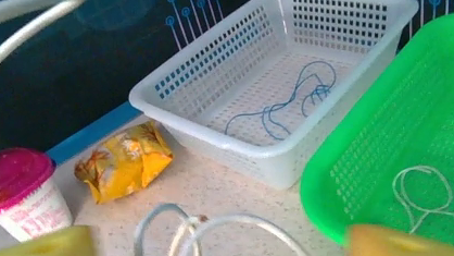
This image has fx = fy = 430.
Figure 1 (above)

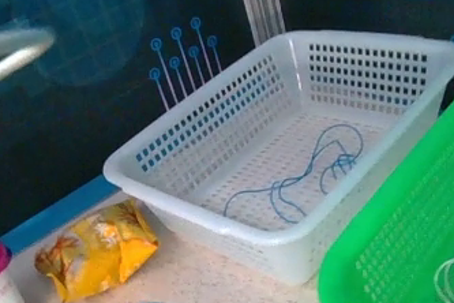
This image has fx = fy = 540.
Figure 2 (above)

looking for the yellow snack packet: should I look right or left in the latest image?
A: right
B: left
B: left

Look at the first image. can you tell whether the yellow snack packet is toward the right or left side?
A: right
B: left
B: left

